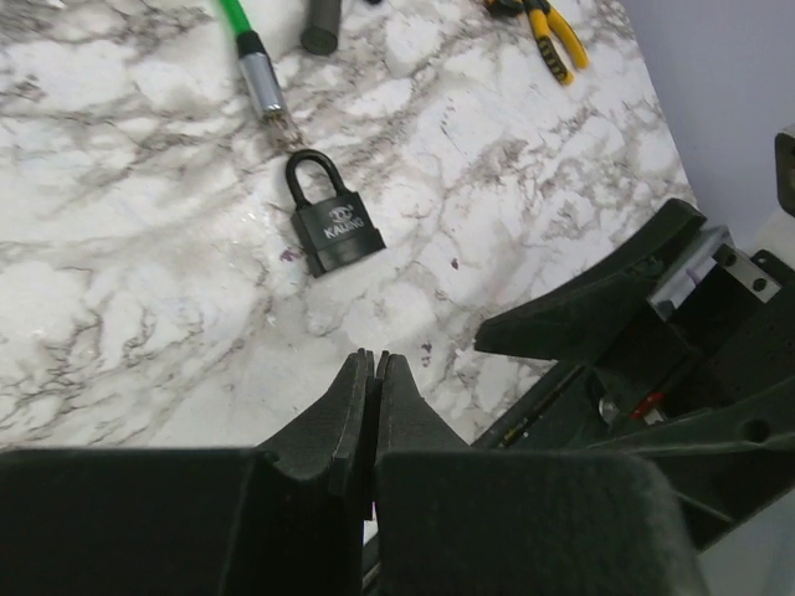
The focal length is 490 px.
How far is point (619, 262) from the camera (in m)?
0.245
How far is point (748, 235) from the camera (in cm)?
69.1
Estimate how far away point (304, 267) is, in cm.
35.0
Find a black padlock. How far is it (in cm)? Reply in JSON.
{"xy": [338, 235], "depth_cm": 33.7}
